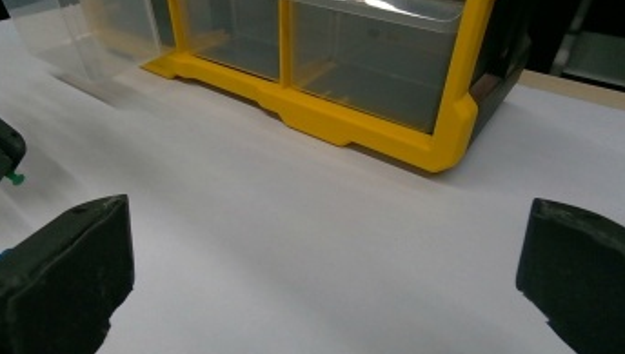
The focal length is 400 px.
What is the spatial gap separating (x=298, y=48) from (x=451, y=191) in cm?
13.9

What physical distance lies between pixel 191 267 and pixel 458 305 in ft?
0.420

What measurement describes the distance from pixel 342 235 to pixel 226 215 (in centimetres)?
6.7

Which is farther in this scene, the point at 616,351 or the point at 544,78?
the point at 544,78

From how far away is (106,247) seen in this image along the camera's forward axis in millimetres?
76

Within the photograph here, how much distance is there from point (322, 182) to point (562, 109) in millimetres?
219

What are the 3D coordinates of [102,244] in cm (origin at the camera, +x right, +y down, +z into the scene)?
(-4.1, 1.3, 7.5)

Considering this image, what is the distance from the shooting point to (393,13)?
0.699ft

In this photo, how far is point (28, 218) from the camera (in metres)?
0.217

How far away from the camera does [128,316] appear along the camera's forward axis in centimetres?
17.1

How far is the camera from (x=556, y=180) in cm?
25.9

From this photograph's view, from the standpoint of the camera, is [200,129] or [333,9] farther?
[200,129]

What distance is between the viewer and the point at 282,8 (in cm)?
26.2

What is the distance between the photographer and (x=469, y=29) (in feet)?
0.647

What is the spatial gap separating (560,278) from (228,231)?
16.5cm

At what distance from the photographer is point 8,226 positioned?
0.212 meters

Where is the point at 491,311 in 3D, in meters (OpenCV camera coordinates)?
(0.080, 0.060, 0.182)

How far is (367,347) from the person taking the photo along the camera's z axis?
0.166 metres

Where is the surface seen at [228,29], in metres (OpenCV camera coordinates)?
(-0.067, -0.116, 0.307)

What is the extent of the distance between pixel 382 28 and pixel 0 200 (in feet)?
0.833

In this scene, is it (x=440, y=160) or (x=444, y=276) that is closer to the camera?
(x=444, y=276)

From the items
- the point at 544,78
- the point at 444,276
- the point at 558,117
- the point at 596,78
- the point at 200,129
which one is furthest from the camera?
the point at 596,78

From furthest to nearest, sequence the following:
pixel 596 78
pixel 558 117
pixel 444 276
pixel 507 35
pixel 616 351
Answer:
pixel 596 78, pixel 558 117, pixel 507 35, pixel 444 276, pixel 616 351
